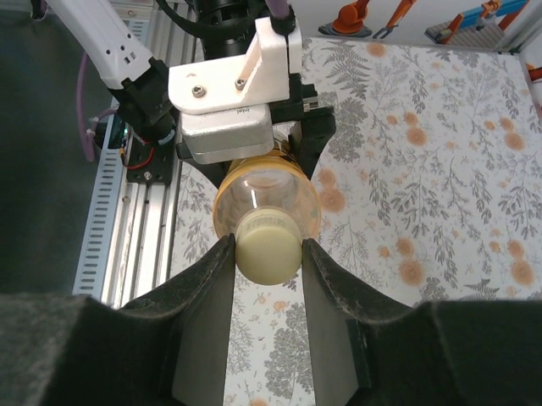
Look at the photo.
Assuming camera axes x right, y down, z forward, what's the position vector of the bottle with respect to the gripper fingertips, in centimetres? [-0.7, -2.5, 2.6]
